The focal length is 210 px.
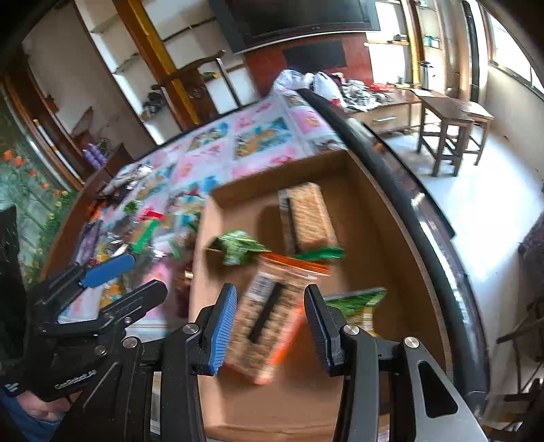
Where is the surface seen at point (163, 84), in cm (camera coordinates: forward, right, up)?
(85.0, -60.1, 85.8)

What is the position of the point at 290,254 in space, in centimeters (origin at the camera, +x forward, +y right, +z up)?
(20.7, 2.1, -2.0)

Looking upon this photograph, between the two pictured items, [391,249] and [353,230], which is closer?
[391,249]

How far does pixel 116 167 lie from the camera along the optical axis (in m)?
1.329

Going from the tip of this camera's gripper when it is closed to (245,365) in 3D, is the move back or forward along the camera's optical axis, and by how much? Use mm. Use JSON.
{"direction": "forward", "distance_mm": 26}

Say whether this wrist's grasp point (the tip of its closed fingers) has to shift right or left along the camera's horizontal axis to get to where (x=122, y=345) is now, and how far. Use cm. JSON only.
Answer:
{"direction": "left", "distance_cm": 6.0}

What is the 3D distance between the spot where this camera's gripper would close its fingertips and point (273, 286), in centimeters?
6.0

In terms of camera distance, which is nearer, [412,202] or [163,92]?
[412,202]

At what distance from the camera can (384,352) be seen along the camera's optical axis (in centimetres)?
6.4

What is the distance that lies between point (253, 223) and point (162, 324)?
0.183m

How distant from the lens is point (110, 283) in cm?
31.2

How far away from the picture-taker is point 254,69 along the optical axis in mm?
1231

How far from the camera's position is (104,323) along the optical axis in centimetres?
8.8

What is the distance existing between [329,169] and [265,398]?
0.930ft

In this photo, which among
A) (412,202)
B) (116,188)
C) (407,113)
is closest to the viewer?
(412,202)

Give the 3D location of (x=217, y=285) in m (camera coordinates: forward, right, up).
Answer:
(0.237, -0.061, -0.060)

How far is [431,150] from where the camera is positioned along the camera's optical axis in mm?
1044

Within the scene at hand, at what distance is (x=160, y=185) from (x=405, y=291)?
51.7 cm

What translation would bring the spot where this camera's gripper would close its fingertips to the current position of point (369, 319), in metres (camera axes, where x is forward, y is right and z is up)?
(0.008, 0.076, -0.028)

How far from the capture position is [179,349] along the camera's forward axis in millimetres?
64

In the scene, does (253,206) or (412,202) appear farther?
(253,206)

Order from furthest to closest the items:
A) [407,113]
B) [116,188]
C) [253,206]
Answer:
[407,113] → [116,188] → [253,206]

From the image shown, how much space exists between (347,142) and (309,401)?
0.371 metres

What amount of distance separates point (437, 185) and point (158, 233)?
1.531 metres

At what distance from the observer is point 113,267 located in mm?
152

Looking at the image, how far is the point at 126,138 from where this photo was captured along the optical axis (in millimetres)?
1417

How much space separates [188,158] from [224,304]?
1.617ft
